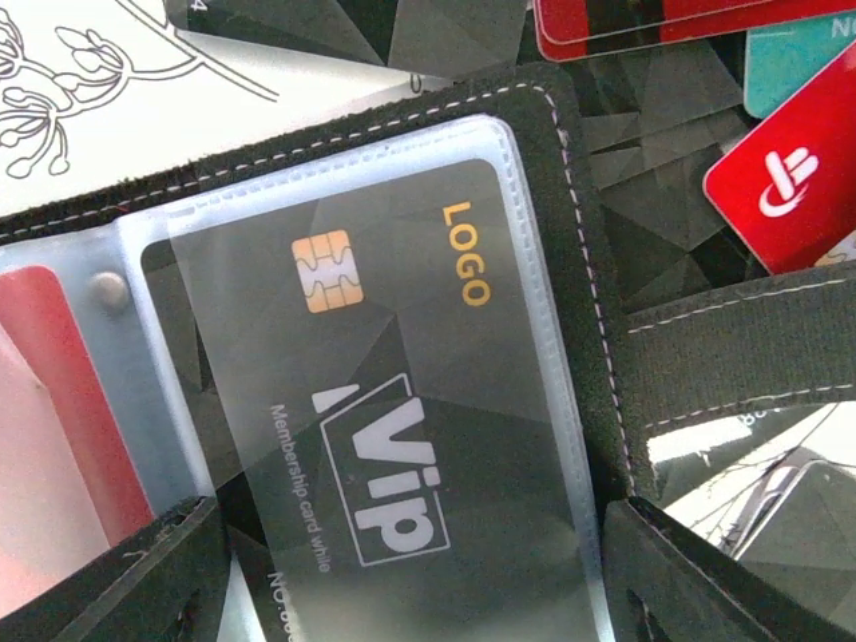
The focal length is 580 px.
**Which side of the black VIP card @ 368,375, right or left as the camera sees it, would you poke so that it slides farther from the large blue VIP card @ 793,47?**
Right.

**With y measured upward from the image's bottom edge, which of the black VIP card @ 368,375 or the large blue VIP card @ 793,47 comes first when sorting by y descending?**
The large blue VIP card.

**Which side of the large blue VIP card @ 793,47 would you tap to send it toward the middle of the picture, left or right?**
Right.

